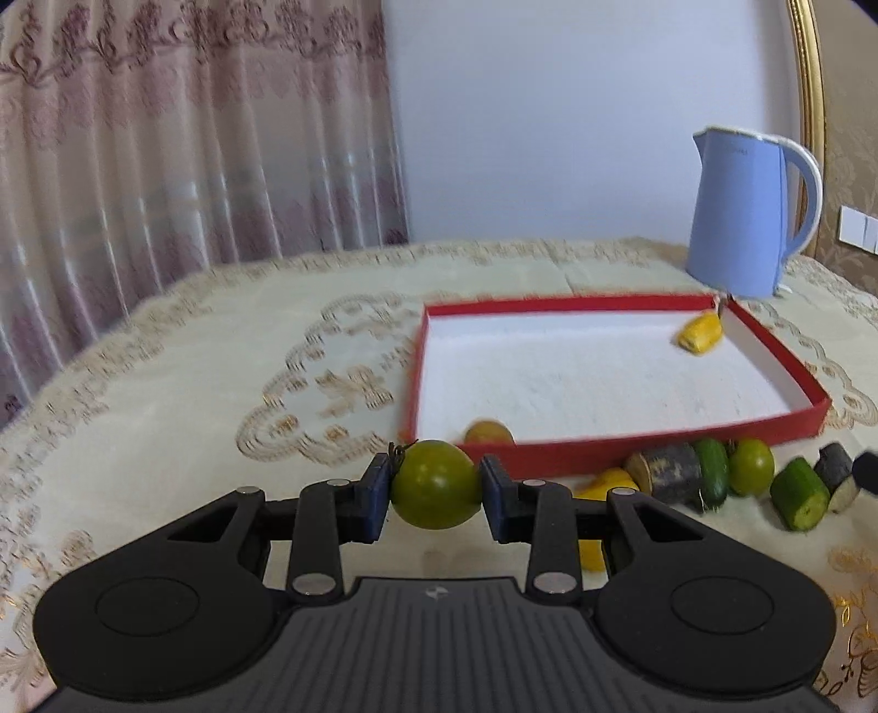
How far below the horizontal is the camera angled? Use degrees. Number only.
31
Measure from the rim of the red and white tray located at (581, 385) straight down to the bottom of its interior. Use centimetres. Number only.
3.2
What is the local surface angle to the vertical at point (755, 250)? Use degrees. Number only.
6
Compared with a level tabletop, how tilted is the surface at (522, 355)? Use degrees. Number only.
1
